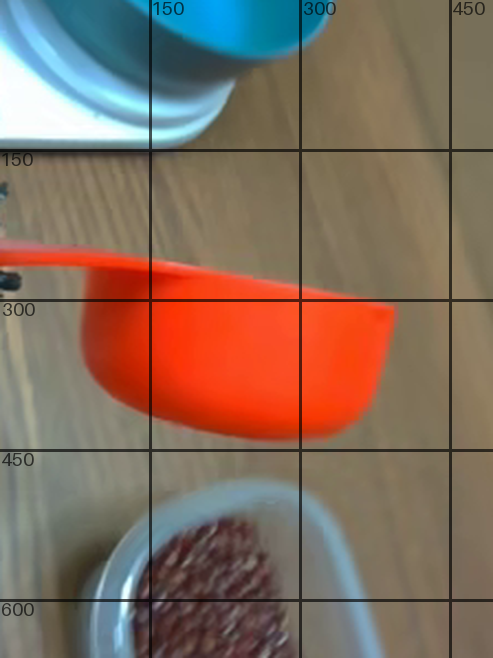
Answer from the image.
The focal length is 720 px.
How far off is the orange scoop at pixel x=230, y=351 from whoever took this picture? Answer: 12.0 cm
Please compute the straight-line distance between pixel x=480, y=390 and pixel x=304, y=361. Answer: 43.4 cm
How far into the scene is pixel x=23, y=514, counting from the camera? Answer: 30.9 cm
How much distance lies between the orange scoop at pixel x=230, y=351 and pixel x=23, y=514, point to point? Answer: 22.4 cm
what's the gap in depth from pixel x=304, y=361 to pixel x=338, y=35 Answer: 41.4 cm
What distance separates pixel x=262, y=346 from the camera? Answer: 12.1 cm
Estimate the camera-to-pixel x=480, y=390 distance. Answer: 52.6 cm
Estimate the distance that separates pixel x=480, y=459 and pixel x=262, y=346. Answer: 42.4 cm
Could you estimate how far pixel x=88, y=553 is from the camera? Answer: 32.3 cm
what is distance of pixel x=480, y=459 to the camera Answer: 50.5 cm
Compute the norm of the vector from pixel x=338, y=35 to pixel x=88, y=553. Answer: 41.5 cm
